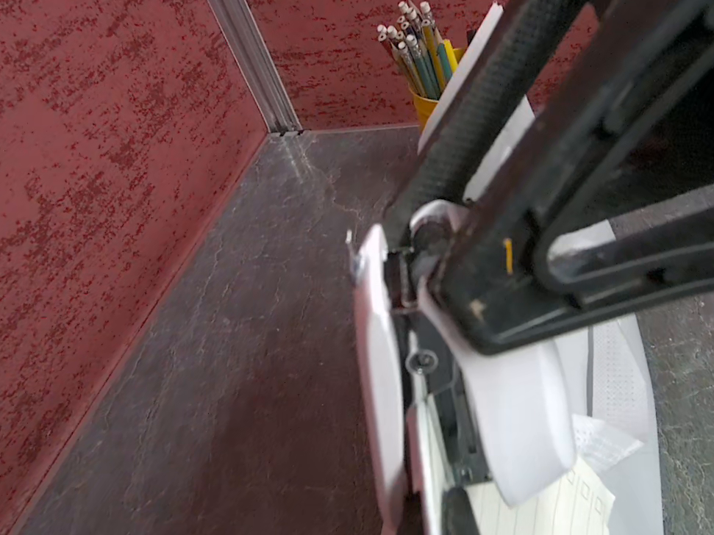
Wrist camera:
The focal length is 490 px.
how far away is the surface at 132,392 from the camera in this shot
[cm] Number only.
48.1

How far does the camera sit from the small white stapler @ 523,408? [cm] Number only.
8.5

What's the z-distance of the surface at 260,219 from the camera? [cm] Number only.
58.6

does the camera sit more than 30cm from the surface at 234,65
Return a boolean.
True

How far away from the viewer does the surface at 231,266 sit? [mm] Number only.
550

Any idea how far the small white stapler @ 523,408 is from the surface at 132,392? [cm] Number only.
45.9

